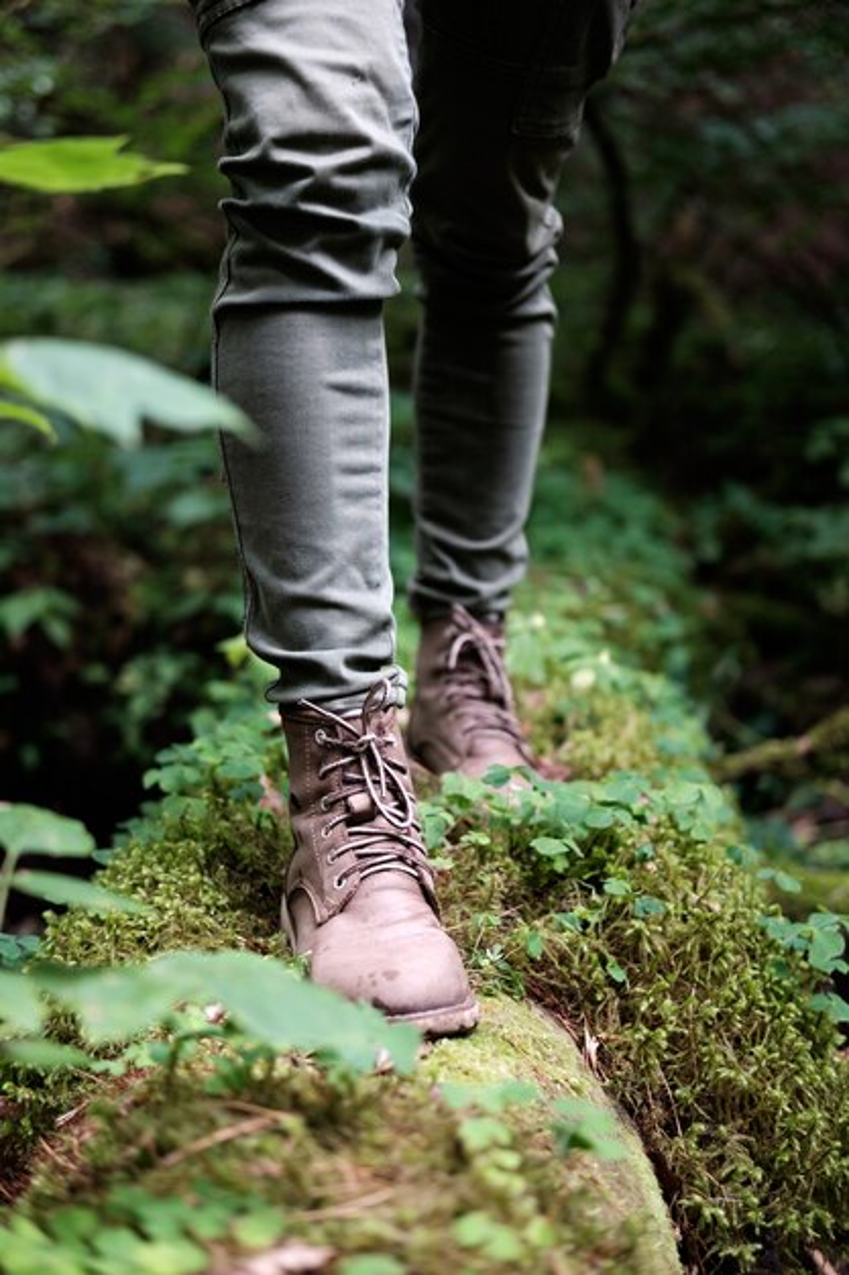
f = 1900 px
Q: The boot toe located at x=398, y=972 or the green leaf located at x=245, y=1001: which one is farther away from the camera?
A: I'd go with the boot toe.
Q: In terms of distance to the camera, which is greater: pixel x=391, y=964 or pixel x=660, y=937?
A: Farther: pixel x=660, y=937
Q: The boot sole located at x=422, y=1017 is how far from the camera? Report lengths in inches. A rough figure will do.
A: Close to 45 inches.
